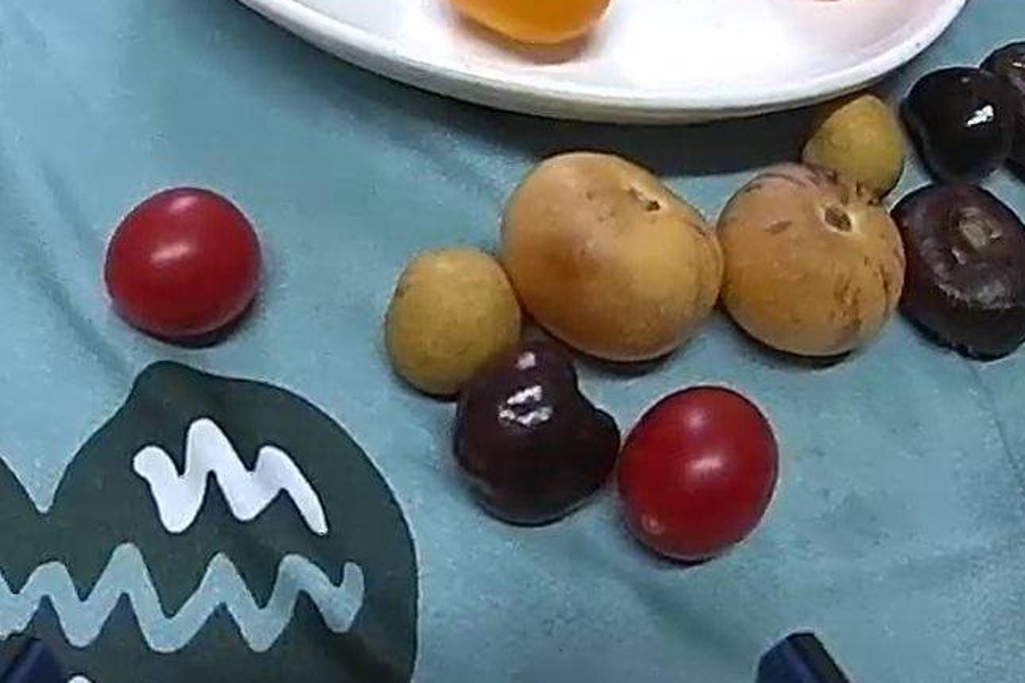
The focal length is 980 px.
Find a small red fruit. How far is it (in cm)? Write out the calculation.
Pixel: (181, 259)
Endpoints: (129, 320), (239, 210)
Apparent size = sqrt((239 - 129)^2 + (320 - 210)^2) = 156 px
Physical size: about 3.1 cm
Depth = focal length * physical size / apparent size = 980 * 3.1 / 156 = 19.5 cm
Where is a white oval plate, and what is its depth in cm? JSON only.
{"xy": [703, 38], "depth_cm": 23.8}
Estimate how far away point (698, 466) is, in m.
0.167
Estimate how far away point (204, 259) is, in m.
0.189
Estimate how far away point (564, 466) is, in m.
0.174
